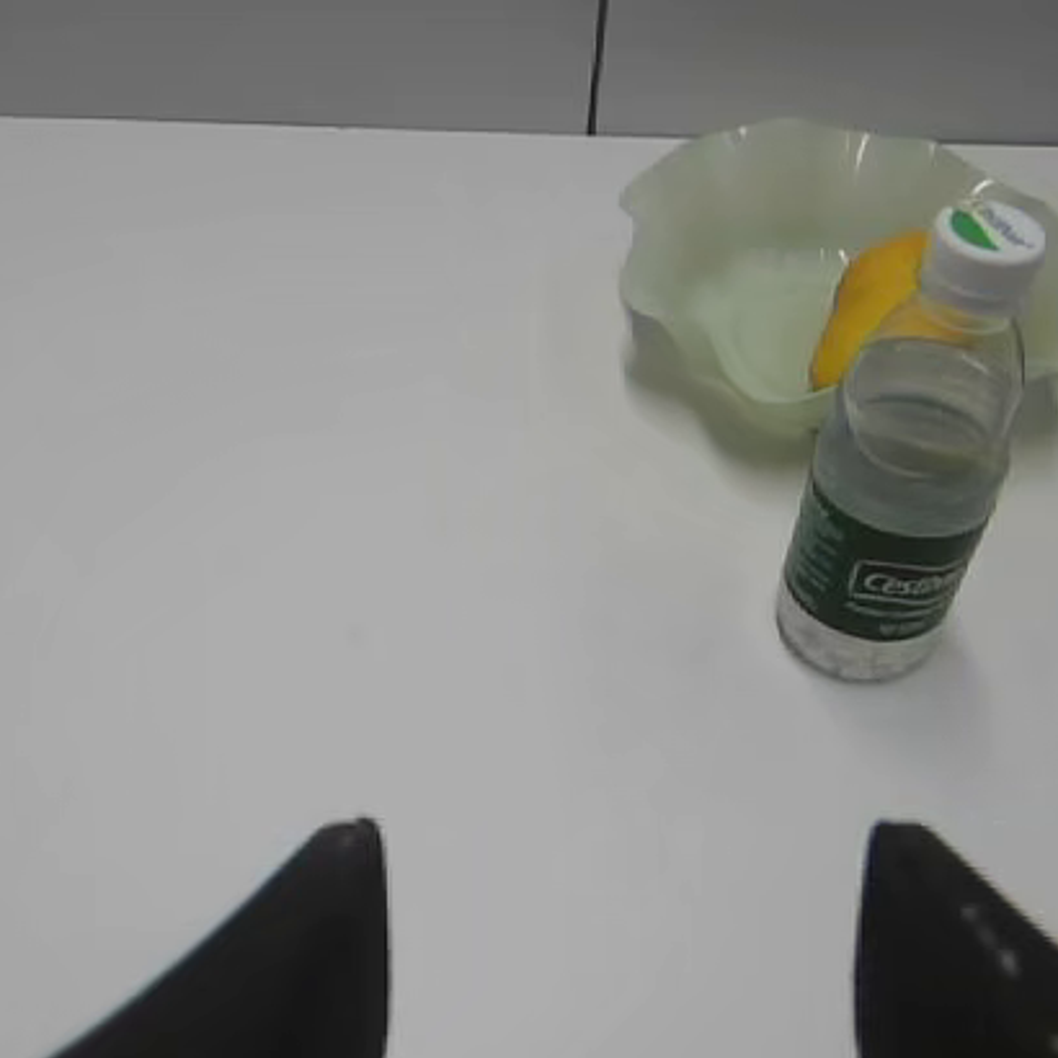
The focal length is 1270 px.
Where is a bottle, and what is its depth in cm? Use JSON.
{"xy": [909, 470], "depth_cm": 38.4}
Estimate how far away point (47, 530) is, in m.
0.469
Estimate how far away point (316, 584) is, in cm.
46.3
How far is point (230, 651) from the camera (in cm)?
43.8
